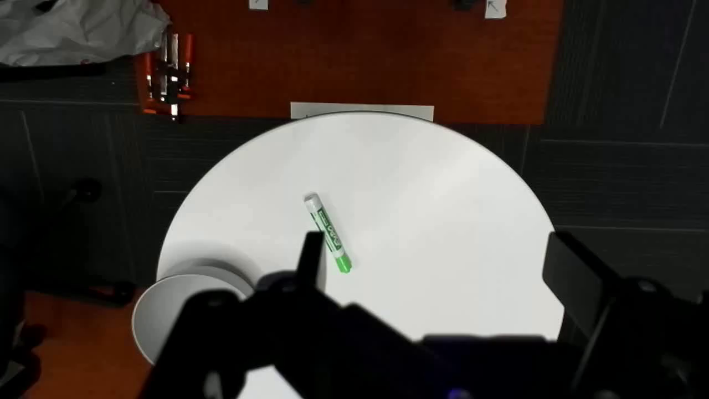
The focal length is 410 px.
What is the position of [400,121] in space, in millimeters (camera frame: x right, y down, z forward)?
(53, -101, 510)

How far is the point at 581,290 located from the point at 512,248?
469mm

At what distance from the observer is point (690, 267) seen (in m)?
1.431

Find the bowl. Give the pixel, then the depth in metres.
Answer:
(160, 311), 0.579 metres

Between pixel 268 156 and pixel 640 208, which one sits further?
pixel 640 208

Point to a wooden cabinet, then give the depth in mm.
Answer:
(355,56), 1186 mm

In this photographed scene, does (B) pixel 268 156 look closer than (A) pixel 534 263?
Yes

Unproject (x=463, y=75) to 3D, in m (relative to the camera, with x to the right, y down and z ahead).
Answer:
(0.312, -0.375, 1.207)

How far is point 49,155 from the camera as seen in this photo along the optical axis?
50.75 inches

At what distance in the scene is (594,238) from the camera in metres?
1.393

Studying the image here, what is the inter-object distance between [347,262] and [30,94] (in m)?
1.245

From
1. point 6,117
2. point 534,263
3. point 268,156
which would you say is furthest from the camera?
point 6,117

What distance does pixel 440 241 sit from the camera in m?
0.573

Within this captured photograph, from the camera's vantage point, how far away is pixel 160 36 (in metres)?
1.126

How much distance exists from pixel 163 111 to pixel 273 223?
2.842ft

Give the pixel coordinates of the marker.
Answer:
(329, 231)

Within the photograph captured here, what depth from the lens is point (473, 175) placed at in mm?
539

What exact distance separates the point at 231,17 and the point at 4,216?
0.955 m

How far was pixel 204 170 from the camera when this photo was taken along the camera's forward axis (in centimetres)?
130.1

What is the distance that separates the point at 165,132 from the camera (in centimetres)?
125.9
